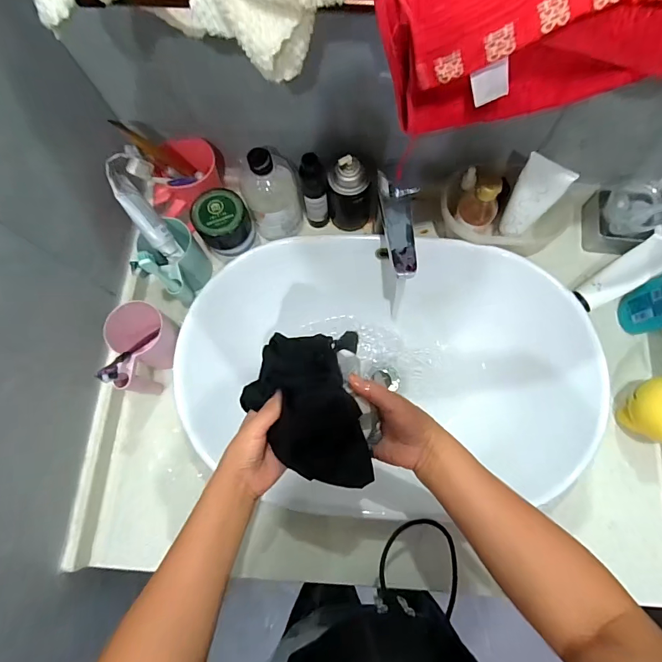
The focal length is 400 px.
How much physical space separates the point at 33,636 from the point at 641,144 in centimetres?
101.1

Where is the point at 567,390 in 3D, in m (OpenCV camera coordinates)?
(0.334, 0.085, 0.547)

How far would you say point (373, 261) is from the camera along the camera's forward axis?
2.068ft

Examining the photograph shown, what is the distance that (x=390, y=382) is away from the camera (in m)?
0.68

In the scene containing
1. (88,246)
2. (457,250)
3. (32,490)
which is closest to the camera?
(32,490)

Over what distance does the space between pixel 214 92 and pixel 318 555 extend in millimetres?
627

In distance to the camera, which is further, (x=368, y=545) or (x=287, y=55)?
(x=368, y=545)

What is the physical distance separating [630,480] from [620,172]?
0.46 m

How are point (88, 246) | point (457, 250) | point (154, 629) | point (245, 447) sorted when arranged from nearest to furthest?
point (154, 629) < point (245, 447) < point (88, 246) < point (457, 250)

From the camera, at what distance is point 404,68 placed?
320 mm

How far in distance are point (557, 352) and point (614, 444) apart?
0.15 m

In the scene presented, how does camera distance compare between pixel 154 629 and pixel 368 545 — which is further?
pixel 368 545

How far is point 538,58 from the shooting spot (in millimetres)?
318

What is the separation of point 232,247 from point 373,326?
0.26 meters

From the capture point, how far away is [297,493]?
19.73 inches

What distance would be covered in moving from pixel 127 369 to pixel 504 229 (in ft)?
1.86

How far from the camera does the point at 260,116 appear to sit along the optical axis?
55.2cm

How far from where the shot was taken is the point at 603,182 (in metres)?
0.63

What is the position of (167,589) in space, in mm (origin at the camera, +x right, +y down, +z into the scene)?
(-138, 221, 344)

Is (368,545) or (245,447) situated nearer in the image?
(245,447)

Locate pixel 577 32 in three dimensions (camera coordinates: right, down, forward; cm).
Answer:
(18.0, -21.5, 29.0)

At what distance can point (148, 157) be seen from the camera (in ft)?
1.83

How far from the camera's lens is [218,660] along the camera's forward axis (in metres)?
1.29
